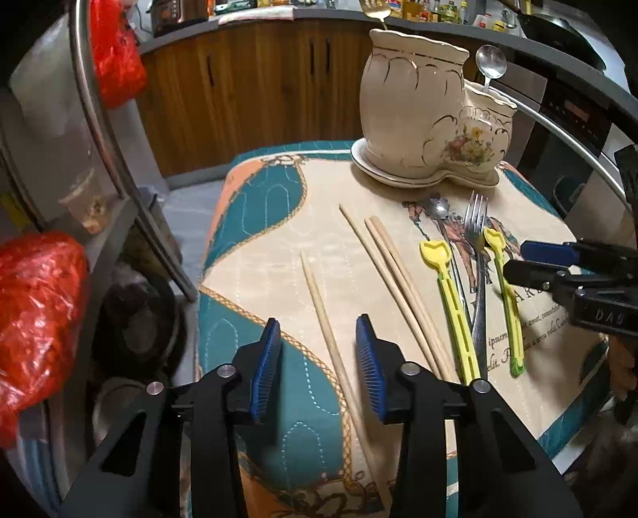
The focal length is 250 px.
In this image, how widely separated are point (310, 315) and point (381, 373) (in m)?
0.07

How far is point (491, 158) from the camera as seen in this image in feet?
0.61

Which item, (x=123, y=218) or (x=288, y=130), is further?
(x=288, y=130)

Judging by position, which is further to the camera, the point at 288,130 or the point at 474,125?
the point at 288,130

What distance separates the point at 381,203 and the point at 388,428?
0.18 meters

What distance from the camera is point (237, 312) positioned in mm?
144

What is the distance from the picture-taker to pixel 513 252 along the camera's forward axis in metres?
0.18

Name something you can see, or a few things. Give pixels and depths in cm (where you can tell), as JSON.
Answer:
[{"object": "single chopstick", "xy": [330, 339], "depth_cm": 13.7}, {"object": "metal fork", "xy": [476, 238], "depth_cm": 18.9}, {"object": "small metal spoon", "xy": [436, 207], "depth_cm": 20.7}, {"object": "cloth-covered tabletop", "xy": [255, 207], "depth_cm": 20.3}, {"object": "gold fork", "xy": [375, 10]}]

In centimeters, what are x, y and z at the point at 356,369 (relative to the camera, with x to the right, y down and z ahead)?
(2.1, 5.9, 12.7)

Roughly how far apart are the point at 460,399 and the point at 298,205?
0.19 metres

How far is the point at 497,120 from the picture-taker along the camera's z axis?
0.508 feet

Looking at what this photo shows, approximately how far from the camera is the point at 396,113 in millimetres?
159

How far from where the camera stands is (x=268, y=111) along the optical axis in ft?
2.87

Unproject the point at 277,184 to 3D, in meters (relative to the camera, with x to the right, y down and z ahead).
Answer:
(-0.040, -0.076, 0.224)

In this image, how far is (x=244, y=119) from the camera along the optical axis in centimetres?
88.1

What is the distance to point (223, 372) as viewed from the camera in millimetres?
75

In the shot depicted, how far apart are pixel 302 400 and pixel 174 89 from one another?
112.5cm

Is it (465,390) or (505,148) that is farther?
(505,148)
